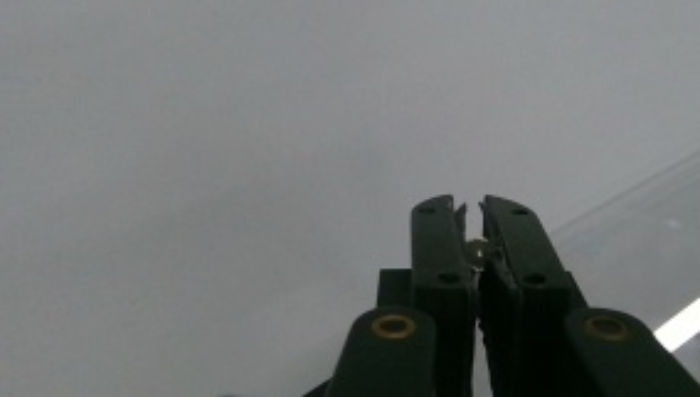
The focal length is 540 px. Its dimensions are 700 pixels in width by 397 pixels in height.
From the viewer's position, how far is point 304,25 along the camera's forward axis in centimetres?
17.8

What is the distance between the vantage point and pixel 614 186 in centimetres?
16.0

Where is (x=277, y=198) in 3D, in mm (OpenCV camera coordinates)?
(-20, 0, 157)

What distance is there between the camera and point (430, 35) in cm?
17.8

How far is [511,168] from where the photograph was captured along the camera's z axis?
16.1 cm

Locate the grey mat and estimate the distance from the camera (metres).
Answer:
(198,102), 0.168 metres

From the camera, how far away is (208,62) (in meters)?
0.17

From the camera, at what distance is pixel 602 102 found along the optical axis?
170 mm

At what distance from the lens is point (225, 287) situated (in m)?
0.15

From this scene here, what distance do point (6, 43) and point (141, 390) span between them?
11.3 cm

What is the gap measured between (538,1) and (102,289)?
0.17 m

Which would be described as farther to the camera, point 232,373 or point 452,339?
point 232,373

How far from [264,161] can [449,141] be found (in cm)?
5.6

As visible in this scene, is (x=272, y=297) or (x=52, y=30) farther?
(x=52, y=30)

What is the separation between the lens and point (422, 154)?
0.16 meters

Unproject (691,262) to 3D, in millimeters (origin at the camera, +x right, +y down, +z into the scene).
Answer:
(104, 20, 151)
